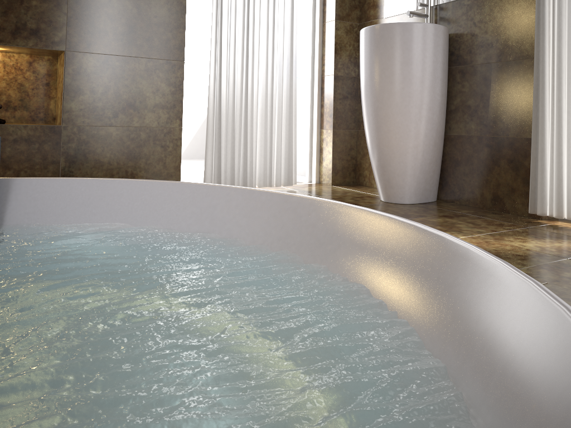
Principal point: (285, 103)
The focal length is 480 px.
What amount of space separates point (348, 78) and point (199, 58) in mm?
2526

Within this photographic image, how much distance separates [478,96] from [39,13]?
215 cm

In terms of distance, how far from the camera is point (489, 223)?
200cm

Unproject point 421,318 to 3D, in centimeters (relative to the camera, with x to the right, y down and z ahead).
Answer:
(21, 34, 75)

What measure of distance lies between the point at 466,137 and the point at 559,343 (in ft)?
6.86

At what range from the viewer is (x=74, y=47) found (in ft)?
7.61

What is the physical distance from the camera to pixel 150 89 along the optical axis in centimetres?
250

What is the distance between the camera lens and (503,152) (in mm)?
2273

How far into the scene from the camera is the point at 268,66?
2844mm

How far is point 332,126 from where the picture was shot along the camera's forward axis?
10.2 ft

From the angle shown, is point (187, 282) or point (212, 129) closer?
point (187, 282)

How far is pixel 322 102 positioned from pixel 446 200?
1.04m

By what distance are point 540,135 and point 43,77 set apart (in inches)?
94.6

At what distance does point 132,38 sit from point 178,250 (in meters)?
1.57

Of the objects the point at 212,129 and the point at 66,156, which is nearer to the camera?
the point at 66,156

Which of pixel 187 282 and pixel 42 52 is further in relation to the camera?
pixel 42 52

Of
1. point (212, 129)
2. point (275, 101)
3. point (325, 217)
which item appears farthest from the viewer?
point (275, 101)

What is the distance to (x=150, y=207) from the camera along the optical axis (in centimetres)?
142

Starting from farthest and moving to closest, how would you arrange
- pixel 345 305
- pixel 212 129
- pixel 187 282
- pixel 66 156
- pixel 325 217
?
1. pixel 212 129
2. pixel 66 156
3. pixel 325 217
4. pixel 187 282
5. pixel 345 305

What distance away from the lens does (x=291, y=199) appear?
126 cm

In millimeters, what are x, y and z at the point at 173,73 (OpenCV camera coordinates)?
(-599, -160, 2567)

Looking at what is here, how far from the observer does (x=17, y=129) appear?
2.19 m

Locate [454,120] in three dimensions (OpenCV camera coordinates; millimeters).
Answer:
(886, 91, 2523)
